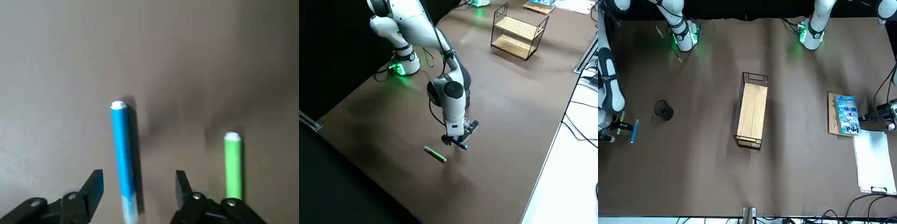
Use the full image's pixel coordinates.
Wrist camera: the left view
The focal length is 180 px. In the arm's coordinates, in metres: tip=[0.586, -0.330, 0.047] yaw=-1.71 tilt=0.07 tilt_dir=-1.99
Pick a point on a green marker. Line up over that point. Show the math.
Green marker: at (233, 168)
Where the gripper would land: (139, 159)
Gap right in the picture ≈ 0.099 m
Gap up in the picture ≈ -0.010 m
Picture right, in the arm's axes = (cos(yaw), sin(yaw)) = (cos(-1.71), sin(-1.71)) = (-0.139, -0.990)
Picture up, in the arm's axes = (-sin(yaw), cos(yaw)) = (0.990, -0.139)
Move = gap right × picture right + gap up × picture up = 0.099 × (-0.139, -0.990) + (-0.010) × (0.990, -0.139) = (-0.024, -0.097) m
New position = tip + move = (0.586, -0.330) + (-0.024, -0.097) = (0.562, -0.427) m
Length of the move = √((-0.024)² + (-0.097)²) = 0.100 m
Already lined up (within 0.02 m)? 0.100 ≥ 0.02, so no
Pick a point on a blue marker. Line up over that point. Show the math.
Blue marker: at (122, 148)
Where the gripper would land: (139, 159)
Gap right in the picture ≈ -0.016 m
Gap up in the picture ≈ 0.015 m
Picture right, in the arm's axes = (cos(yaw), sin(yaw)) = (cos(-1.71), sin(-1.71)) = (-0.139, -0.990)
Picture up, in the arm's axes = (-sin(yaw), cos(yaw)) = (0.990, -0.139)
Move = gap right × picture right + gap up × picture up = -0.016 × (-0.139, -0.990) + 0.015 × (0.990, -0.139) = (0.017, 0.014) m
New position = tip + move = (0.586, -0.330) + (0.017, 0.014) = (0.603, -0.316) m
Length of the move = √(0.017² + 0.014²) = 0.022 m
Already lined up (within 0.02 m)? 0.022 ≥ 0.02, so no
